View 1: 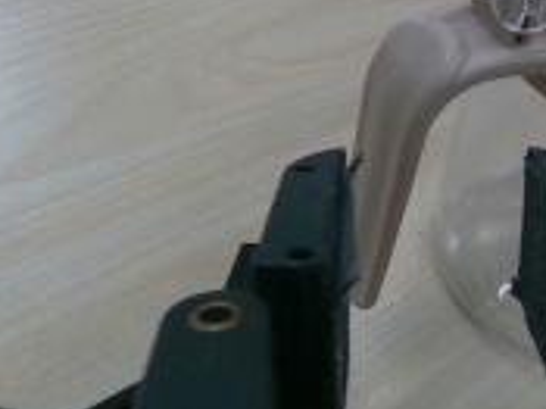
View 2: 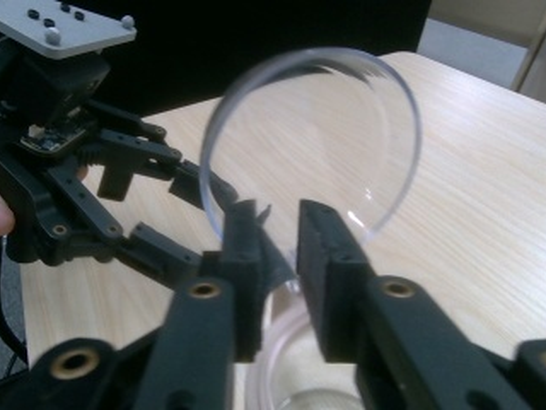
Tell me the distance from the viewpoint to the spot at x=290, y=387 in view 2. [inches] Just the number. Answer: 8.6
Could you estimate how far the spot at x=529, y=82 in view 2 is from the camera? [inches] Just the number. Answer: 53.0
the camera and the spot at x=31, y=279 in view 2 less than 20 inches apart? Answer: Yes.
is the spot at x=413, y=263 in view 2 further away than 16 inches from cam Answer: No.
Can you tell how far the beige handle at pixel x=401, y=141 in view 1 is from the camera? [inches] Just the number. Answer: 4.4
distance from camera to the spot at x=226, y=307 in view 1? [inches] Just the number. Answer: 3.0
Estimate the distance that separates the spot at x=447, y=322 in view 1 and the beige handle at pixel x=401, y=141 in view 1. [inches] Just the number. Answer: 3.1
